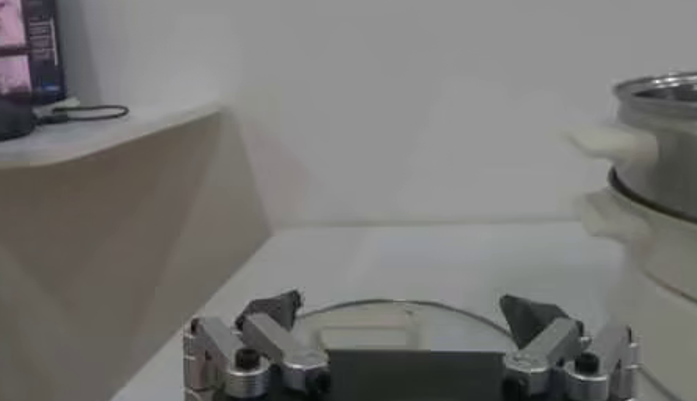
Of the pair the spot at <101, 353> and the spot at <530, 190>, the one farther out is the spot at <101, 353>.
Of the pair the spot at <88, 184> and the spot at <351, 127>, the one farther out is the spot at <88, 184>.
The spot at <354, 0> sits 72.1 cm from the camera.
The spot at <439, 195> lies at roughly 76.3 cm from the camera.
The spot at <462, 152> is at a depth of 73.8 cm.
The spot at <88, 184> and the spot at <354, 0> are 56.2 cm apart.
